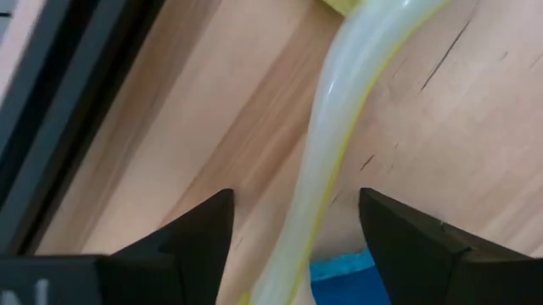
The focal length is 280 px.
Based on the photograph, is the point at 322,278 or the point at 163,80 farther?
the point at 322,278

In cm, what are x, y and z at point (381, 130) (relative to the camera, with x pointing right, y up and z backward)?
(4.1, 1.0, -10.4)

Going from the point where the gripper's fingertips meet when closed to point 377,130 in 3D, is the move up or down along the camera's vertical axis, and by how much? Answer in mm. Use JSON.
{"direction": "up", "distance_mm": 28}

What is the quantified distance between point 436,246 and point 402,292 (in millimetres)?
23

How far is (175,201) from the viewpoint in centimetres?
10.8

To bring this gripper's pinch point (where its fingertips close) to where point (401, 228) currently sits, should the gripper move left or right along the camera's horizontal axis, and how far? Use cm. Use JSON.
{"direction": "right", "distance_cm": 2.6}

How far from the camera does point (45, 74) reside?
82 mm

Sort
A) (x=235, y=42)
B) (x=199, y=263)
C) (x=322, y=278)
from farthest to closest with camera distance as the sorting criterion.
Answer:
(x=322, y=278)
(x=235, y=42)
(x=199, y=263)

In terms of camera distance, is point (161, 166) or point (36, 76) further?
point (161, 166)

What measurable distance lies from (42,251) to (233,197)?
0.08m

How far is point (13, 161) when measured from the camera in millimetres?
90

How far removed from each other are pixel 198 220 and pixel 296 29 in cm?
7.1

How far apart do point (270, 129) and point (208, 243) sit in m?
0.05

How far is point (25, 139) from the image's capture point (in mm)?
89

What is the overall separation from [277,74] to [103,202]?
0.08 metres

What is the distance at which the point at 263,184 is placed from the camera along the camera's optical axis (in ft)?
0.35

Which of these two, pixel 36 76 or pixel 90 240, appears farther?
pixel 90 240

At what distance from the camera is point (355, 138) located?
0.10 m

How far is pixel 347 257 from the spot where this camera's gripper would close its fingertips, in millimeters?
33

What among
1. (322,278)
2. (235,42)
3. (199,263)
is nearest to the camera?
(199,263)

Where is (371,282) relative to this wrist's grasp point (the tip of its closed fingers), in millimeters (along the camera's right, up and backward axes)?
(30, -34, -4)

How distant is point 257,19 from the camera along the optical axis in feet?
0.31

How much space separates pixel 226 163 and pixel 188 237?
42 mm

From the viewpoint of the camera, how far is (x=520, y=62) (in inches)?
3.91

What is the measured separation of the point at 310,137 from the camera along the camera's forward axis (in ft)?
0.30

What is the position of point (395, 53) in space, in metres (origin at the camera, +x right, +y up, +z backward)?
(0.042, 0.035, -0.095)

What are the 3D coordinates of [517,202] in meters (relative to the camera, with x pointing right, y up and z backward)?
(0.101, -0.020, -0.113)
